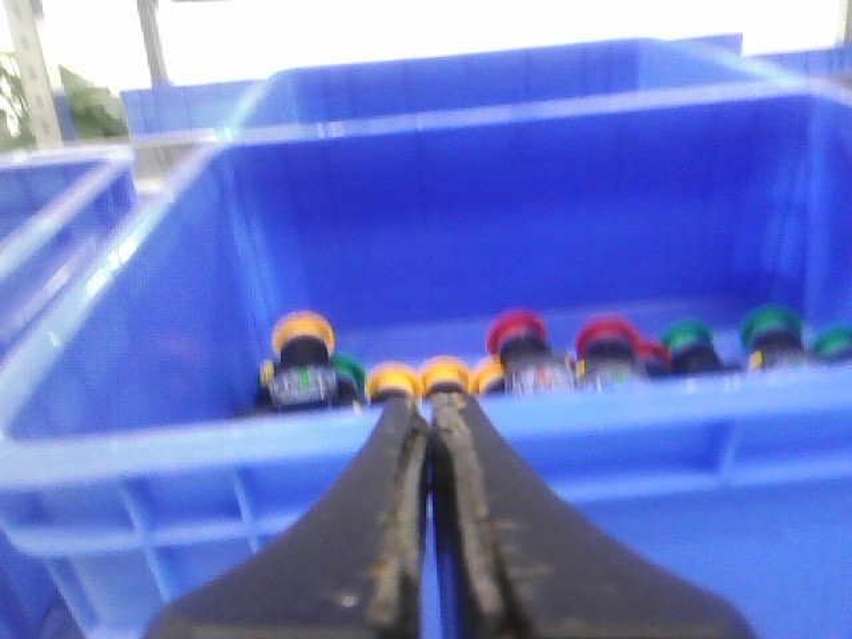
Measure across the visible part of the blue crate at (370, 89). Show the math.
True size ~ 5.5 cm
Edges: (498, 52), (502, 102)
Size in pixels = sqrt((502 - 498)**2 + (102 - 52)**2) = 50 px
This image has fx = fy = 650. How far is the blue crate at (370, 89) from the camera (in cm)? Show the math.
Depth = focal length * true size / size in pixels = 650 * 5.5 / 50 = 71.5 cm
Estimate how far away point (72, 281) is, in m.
0.328
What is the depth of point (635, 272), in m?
0.498
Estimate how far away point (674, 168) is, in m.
0.462
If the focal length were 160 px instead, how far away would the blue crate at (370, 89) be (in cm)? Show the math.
Depth = focal length * true size / size in pixels = 160 * 5.5 / 50 = 17.6 cm
